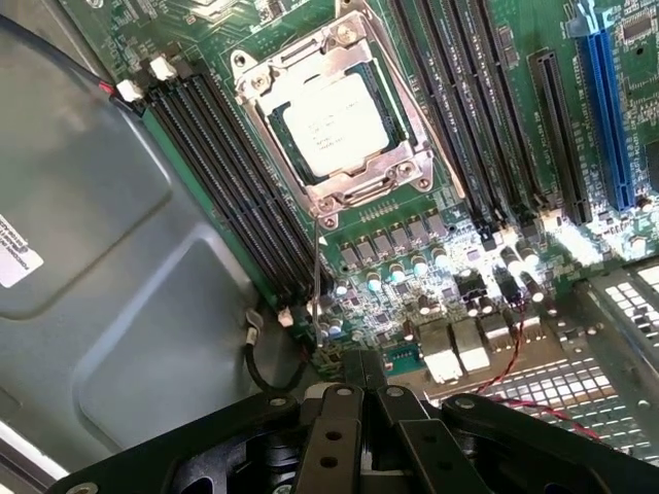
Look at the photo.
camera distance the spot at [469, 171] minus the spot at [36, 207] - 0.067 meters
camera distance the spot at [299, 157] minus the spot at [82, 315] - 0.069 meters
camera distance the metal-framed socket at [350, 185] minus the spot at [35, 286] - 0.079 meters
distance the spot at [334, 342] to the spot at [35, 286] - 0.185 meters
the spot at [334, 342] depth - 0.279 meters
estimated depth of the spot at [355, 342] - 0.277 meters
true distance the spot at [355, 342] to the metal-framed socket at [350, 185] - 0.117 meters
